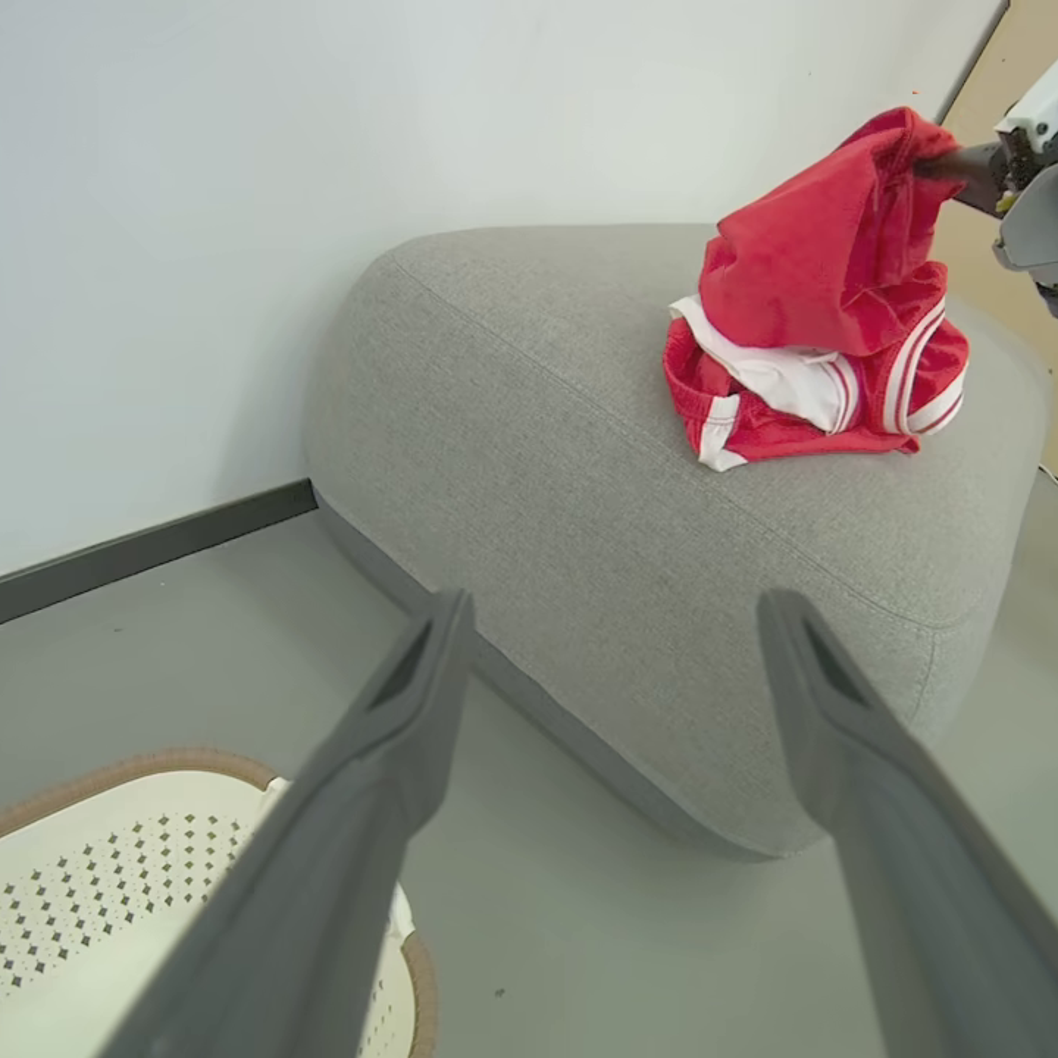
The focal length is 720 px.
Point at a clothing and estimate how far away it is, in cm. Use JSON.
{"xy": [816, 354], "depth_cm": 46.7}
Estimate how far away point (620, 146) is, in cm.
76.8
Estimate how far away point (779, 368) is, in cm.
45.7
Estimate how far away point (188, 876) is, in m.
0.408
